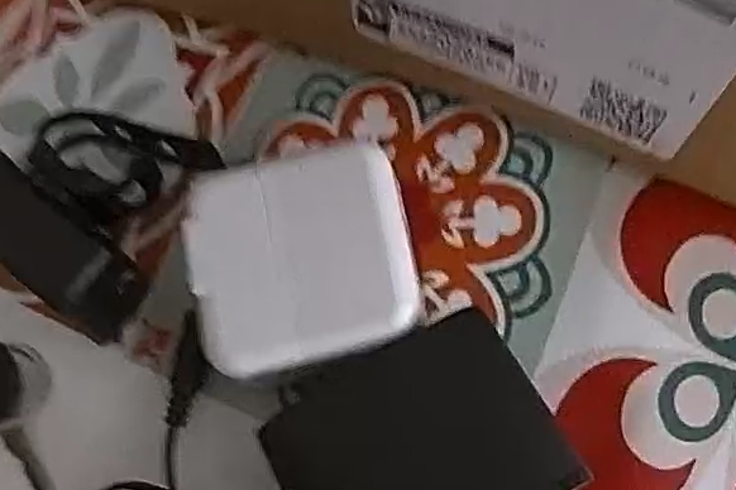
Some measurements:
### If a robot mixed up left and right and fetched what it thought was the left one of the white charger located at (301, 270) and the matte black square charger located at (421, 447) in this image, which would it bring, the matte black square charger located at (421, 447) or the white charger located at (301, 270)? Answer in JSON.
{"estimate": "the matte black square charger"}

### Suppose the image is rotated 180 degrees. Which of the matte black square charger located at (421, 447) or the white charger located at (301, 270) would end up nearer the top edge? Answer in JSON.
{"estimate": "the matte black square charger"}

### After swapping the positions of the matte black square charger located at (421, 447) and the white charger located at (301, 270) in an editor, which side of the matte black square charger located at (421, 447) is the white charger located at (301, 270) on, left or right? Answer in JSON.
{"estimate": "right"}

